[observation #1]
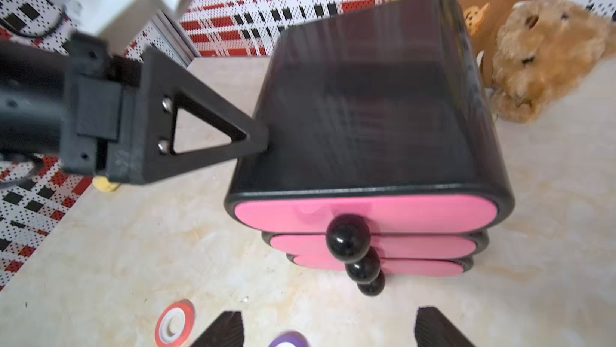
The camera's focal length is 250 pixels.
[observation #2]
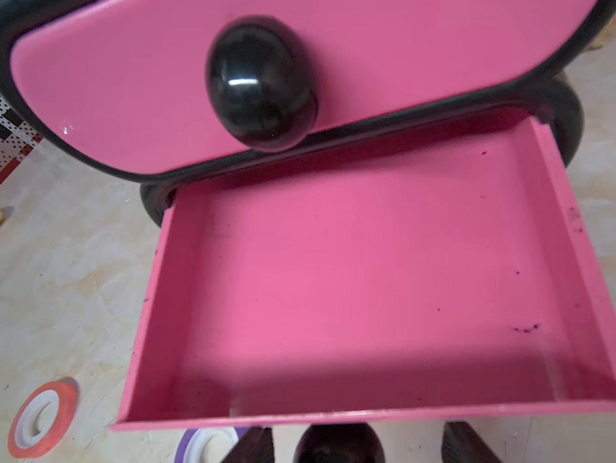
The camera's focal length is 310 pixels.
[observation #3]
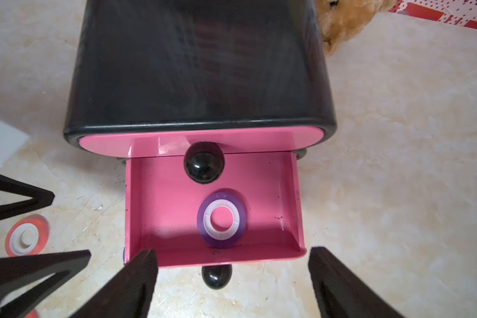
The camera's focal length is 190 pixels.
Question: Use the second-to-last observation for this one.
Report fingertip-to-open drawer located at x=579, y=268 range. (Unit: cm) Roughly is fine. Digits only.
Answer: 9

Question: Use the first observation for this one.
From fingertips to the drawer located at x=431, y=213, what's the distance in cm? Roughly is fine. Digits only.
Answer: 9

